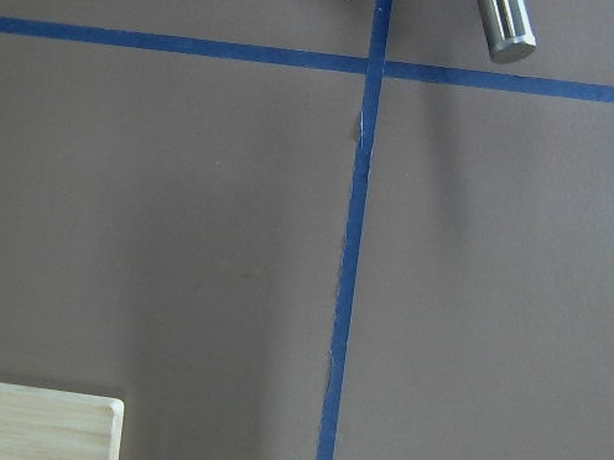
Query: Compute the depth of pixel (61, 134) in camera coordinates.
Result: Approximately 0.369m.
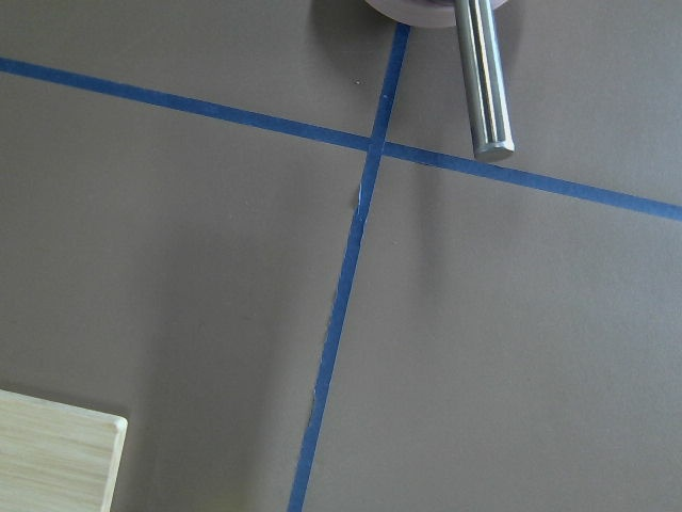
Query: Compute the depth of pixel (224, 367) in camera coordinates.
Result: Approximately 0.351m.
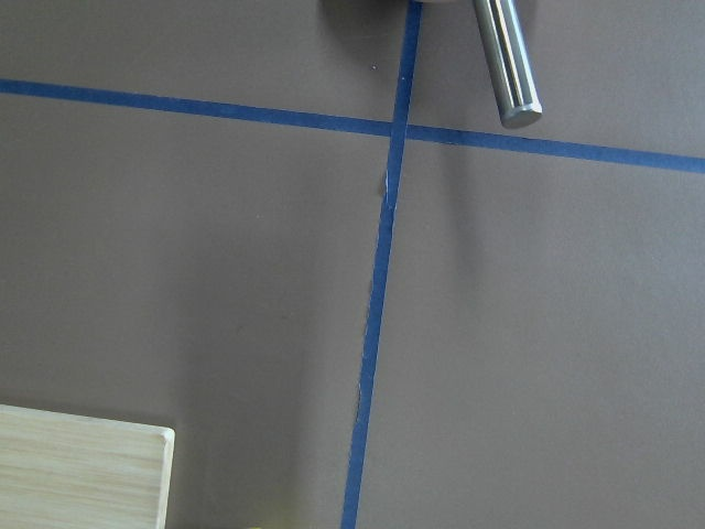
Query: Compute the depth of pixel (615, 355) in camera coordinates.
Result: Approximately 0.352m.
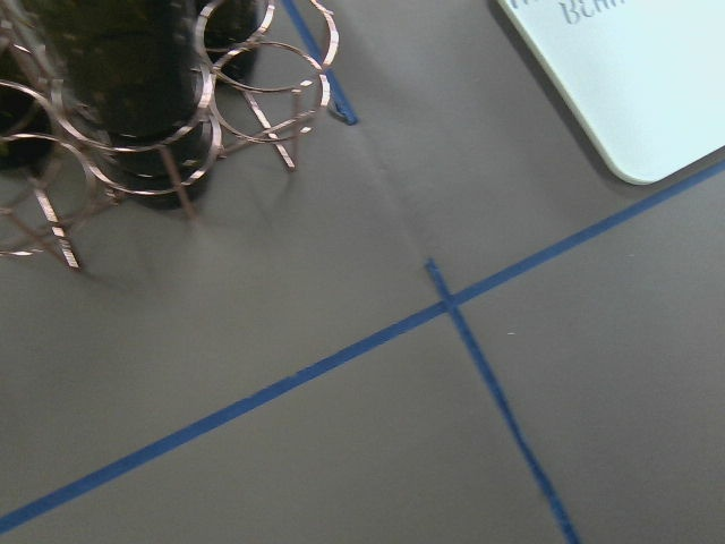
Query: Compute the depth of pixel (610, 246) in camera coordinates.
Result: Approximately 0.468m.
